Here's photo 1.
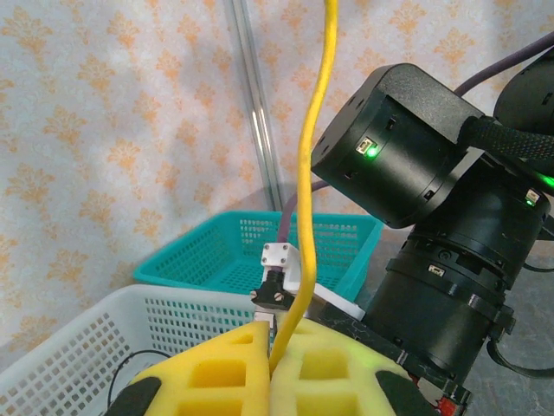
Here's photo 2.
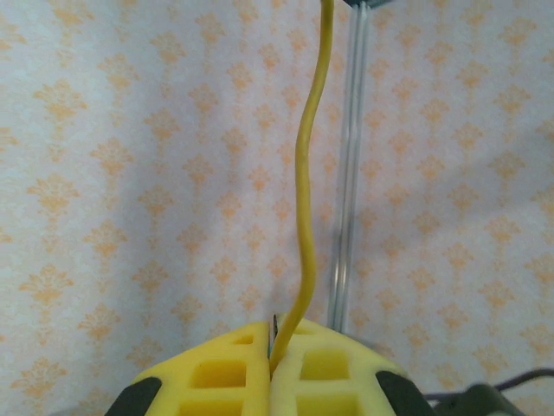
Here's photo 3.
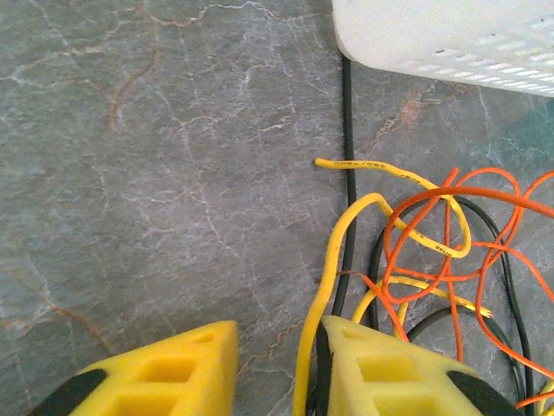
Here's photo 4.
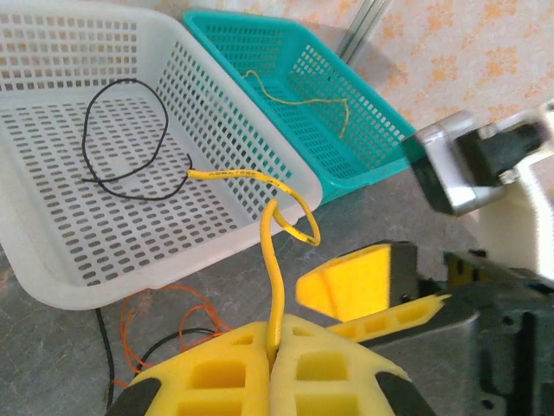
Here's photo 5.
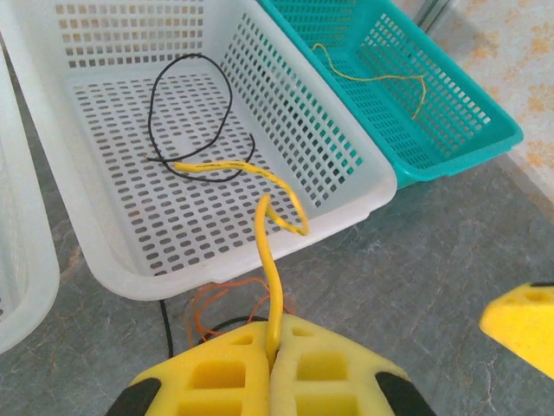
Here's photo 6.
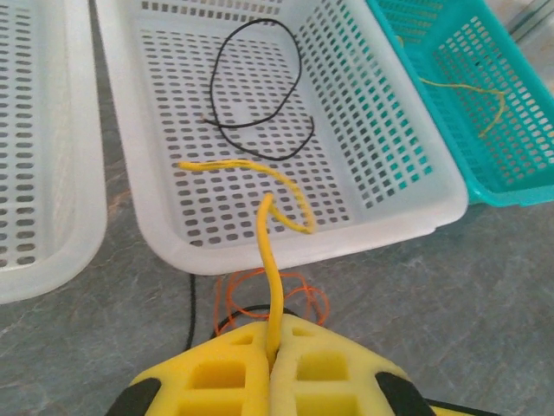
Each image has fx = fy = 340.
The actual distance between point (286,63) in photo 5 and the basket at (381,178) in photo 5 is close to 17cm.
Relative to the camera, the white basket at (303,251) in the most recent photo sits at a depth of 20cm.
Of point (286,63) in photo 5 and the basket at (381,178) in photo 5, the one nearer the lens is the basket at (381,178) in photo 5.
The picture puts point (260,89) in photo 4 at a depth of 62cm.
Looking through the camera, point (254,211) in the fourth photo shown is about 40cm away.
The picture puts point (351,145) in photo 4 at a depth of 60cm.
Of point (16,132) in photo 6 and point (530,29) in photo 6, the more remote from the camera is point (530,29) in photo 6.
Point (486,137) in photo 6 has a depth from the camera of 50cm.
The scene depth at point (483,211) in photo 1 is 17cm.
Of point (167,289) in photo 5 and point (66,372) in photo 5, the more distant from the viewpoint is point (66,372) in photo 5.
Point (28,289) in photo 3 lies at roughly 8cm from the camera.
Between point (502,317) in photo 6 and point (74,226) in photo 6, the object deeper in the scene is point (502,317) in photo 6.
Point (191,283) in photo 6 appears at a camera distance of 27cm.
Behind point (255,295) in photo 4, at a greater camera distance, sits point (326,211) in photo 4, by 13cm.
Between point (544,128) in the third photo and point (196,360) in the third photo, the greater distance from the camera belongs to point (544,128) in the third photo.
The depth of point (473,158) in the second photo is 67cm.
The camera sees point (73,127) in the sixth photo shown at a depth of 18cm.
